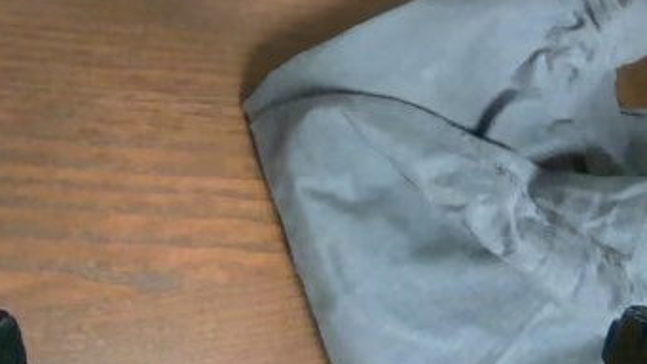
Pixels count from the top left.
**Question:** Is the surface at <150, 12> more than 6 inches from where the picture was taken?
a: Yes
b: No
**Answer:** a: Yes

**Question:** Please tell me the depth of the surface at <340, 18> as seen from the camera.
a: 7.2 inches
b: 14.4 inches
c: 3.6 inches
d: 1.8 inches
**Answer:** b: 14.4 inches

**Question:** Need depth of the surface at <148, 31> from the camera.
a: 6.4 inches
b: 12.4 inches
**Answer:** b: 12.4 inches

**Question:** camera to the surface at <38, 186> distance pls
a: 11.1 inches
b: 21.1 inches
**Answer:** a: 11.1 inches

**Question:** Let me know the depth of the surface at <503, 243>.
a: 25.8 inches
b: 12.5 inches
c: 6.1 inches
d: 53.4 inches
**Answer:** b: 12.5 inches

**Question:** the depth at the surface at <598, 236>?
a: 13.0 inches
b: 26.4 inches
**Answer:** a: 13.0 inches

